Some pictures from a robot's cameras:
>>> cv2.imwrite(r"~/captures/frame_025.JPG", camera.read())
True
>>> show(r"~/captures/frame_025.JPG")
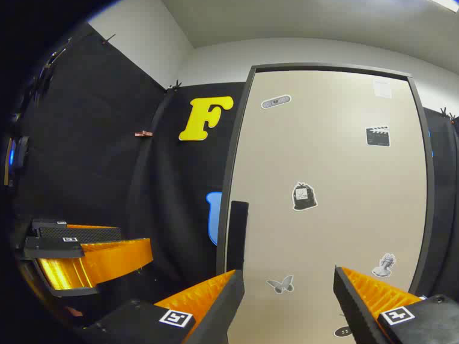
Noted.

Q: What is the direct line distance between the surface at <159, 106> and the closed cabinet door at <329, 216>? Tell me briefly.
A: Around 47.8 inches, point to point.
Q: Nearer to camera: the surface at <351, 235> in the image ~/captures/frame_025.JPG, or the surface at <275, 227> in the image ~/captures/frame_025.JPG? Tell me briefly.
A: Should be the surface at <351, 235> in the image ~/captures/frame_025.JPG.
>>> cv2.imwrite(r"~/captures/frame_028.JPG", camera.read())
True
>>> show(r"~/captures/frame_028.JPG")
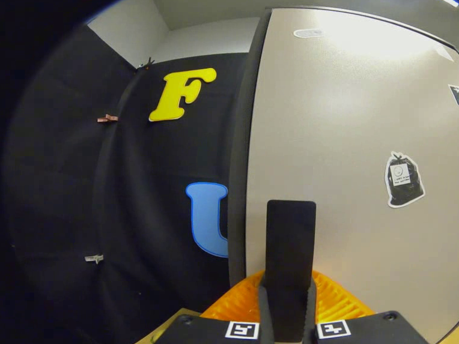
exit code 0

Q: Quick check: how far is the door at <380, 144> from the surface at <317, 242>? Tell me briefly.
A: About 4.3 inches.
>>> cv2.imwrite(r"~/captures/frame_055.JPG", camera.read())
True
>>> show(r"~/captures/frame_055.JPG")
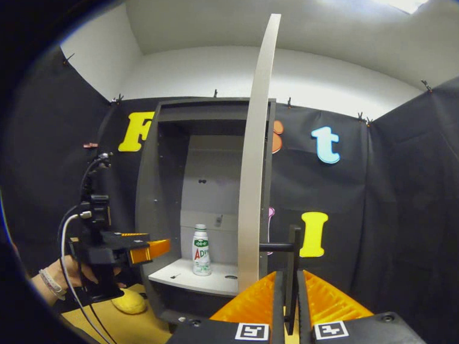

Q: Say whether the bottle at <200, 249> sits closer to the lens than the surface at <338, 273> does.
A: Yes.
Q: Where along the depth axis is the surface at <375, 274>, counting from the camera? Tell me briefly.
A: Approximately 24.5 inches.
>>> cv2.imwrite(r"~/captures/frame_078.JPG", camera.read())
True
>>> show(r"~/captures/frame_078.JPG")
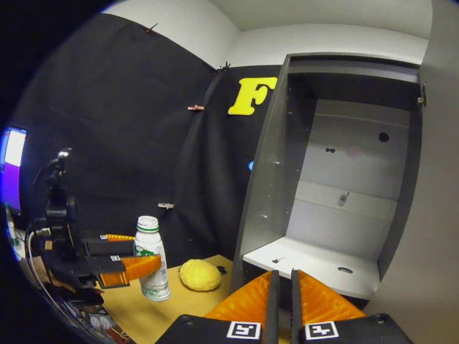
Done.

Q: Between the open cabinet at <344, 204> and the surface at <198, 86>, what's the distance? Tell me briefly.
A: ~46.5 inches
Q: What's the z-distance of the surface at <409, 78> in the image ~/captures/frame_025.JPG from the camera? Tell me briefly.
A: 9.0 inches.
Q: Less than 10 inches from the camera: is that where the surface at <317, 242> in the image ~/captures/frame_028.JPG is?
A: Yes.
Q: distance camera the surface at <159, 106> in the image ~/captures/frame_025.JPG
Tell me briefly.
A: Its depth is about 44.8 inches.
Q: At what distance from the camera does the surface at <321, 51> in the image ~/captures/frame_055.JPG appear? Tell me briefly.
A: 55.1 inches.
